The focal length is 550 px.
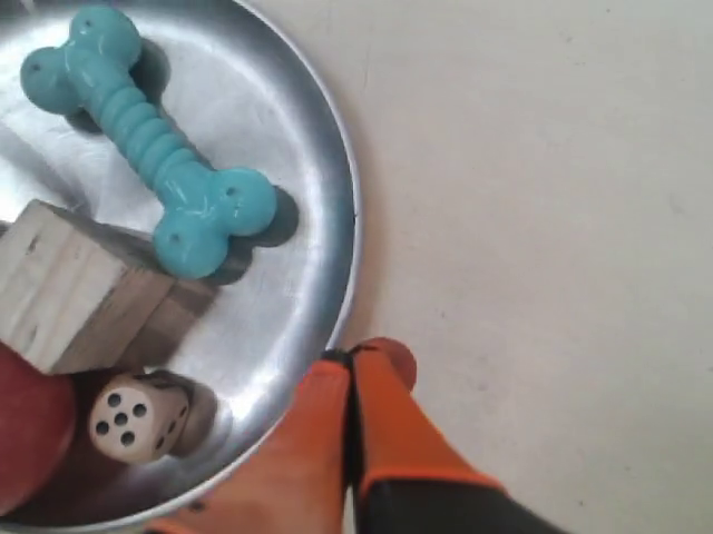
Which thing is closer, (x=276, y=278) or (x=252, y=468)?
(x=252, y=468)

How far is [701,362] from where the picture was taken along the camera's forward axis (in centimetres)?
23.0

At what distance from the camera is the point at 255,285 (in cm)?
25.0

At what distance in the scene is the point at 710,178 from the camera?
0.794ft

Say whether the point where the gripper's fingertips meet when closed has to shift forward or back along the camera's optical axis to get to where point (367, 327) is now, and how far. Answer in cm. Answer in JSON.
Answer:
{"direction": "forward", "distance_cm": 12.5}

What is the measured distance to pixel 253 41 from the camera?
26.3 cm

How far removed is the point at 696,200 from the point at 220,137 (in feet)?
0.710

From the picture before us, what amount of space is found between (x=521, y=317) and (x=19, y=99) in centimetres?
26.1

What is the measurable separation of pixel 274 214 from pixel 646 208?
16.3 cm

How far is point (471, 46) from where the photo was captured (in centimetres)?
26.2

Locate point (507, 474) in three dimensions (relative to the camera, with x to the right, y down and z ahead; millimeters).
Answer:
(64, 96, 231)

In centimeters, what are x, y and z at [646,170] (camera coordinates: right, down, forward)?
(12.9, -3.3, 24.5)

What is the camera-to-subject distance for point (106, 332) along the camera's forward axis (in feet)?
0.715

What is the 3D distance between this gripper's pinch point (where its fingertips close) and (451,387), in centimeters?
12.9

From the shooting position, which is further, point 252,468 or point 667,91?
point 667,91

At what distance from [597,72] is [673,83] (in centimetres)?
3.3

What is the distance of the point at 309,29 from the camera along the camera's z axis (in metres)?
0.271

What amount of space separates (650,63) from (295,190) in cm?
17.2

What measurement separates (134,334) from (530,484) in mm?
181

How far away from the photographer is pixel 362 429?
0.087 m

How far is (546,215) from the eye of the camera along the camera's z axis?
24.6 cm

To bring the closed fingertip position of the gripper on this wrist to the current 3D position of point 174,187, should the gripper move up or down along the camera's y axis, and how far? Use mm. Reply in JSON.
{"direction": "up", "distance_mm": 56}

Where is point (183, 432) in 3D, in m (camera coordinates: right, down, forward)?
(-0.074, 0.081, 0.239)

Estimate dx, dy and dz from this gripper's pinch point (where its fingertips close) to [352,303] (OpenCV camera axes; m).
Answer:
(-0.001, -0.005, 0.128)
